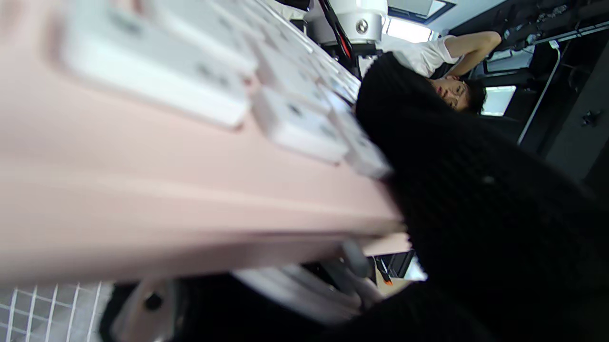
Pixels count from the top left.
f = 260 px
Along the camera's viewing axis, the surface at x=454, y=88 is 94.7 cm out.
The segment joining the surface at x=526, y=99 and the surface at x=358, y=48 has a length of 246.7 cm.
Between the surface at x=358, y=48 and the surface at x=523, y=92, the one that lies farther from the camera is the surface at x=523, y=92.
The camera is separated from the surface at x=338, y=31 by 22.0 cm.
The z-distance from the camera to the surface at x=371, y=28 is 22.8 cm.
